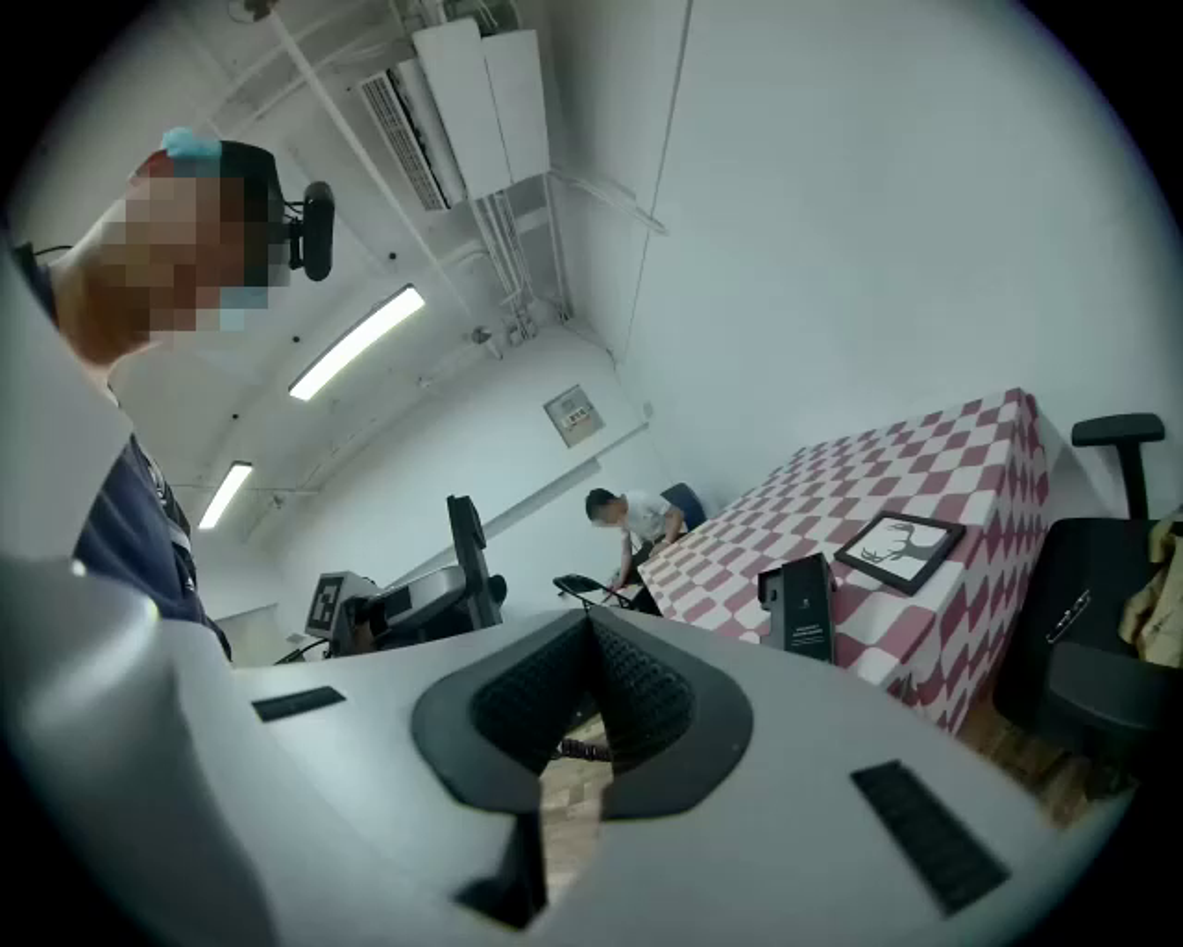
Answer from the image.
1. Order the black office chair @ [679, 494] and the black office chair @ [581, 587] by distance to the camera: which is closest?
Of the black office chair @ [679, 494] and the black office chair @ [581, 587], the shallower in depth is the black office chair @ [581, 587].
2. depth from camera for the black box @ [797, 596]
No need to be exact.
The camera is separated from the black box @ [797, 596] by 34 cm.
